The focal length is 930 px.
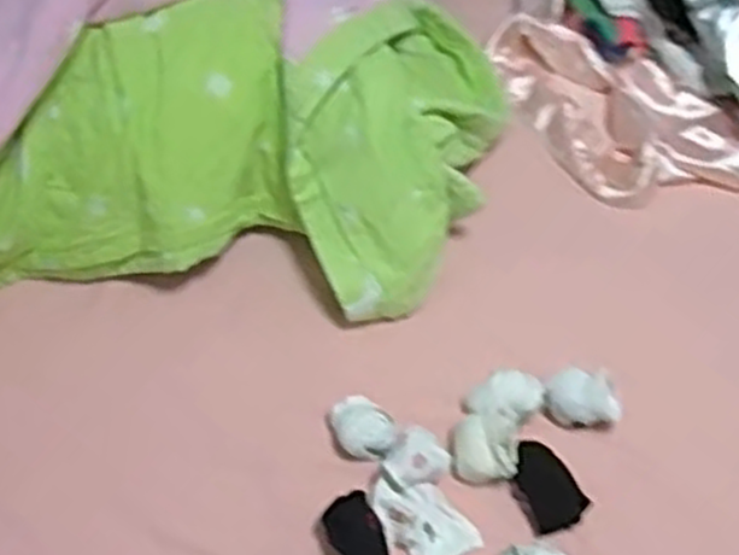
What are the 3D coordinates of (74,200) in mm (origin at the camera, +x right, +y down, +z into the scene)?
(-319, -79, 998)

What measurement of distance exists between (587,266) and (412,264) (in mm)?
230

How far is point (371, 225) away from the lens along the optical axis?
975 mm

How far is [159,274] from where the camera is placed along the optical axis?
39.15 inches

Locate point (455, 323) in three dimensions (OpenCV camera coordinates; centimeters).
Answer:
(9.1, 5.5, 103.6)

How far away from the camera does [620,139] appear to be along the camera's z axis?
46.22 inches

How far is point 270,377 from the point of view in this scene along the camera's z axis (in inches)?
39.98

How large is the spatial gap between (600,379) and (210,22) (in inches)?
21.48

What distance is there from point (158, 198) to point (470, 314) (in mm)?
359

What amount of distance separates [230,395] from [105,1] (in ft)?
1.371

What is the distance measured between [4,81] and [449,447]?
1.837 ft

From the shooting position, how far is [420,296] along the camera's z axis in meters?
1.035

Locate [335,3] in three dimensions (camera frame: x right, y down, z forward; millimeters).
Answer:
(-39, -280, 1015)

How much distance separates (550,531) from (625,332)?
0.261m

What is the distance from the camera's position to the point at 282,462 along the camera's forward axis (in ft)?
3.155

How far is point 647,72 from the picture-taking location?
124.0 cm

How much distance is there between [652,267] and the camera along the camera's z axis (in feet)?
3.681

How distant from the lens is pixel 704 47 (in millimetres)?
1175
